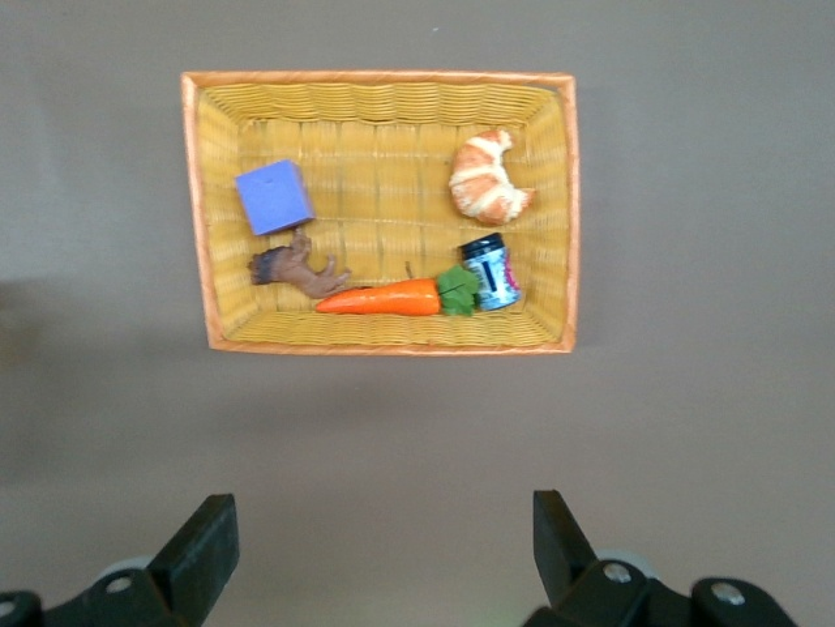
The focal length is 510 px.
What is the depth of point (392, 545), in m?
0.640
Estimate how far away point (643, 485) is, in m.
0.632
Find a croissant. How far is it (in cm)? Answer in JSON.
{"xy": [485, 195], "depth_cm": 53.7}
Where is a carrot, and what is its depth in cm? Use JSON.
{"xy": [412, 297], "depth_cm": 56.8}
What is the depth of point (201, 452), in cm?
62.6
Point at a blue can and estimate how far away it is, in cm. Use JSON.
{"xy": [485, 255], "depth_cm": 54.8}
